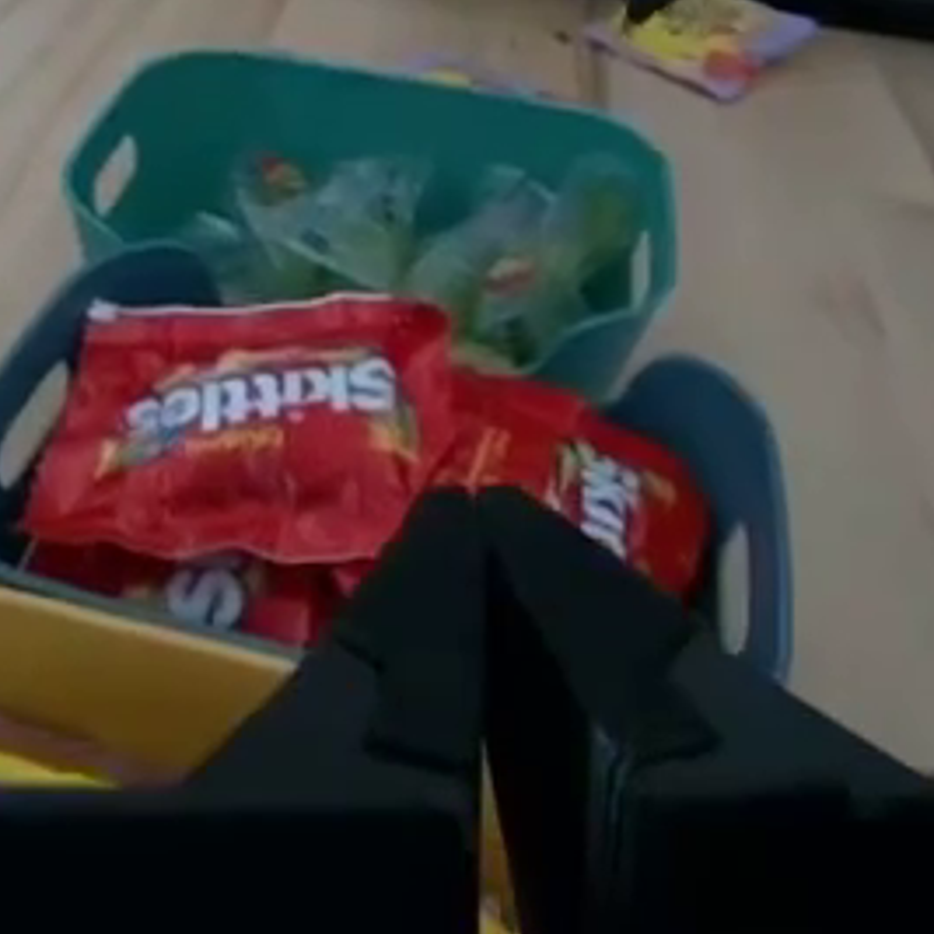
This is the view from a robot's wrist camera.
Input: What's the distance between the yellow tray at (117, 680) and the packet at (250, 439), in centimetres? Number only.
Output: 5.3
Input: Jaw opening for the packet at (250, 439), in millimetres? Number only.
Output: 79
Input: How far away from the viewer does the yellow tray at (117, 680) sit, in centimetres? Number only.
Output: 18.3
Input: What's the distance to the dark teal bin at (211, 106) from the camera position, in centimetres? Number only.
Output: 34.3
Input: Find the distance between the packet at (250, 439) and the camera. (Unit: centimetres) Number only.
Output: 21.7
